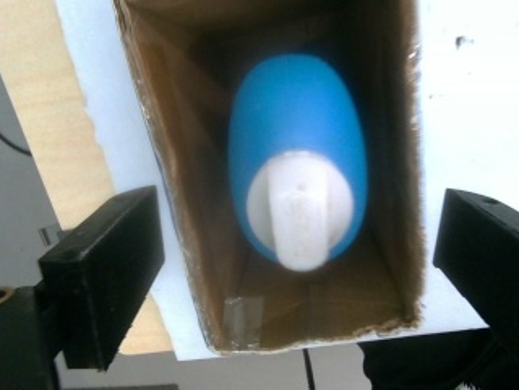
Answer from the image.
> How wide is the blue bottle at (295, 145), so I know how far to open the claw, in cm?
From the image, the width of the blue bottle at (295, 145) is estimated at 4.9 cm.
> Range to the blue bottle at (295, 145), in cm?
Relative to the camera, the blue bottle at (295, 145) sits at a depth of 11.5 cm.
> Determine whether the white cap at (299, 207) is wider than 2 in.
No
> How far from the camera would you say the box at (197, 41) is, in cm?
Seen from the camera, the box at (197, 41) lies at a depth of 20.5 cm.
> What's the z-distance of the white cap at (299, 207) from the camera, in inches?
The range from the camera to the white cap at (299, 207) is 3.9 in.
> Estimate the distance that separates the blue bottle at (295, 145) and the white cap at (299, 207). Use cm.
A string stretched from the blue bottle at (295, 145) to the white cap at (299, 207) would measure 2.6 cm.
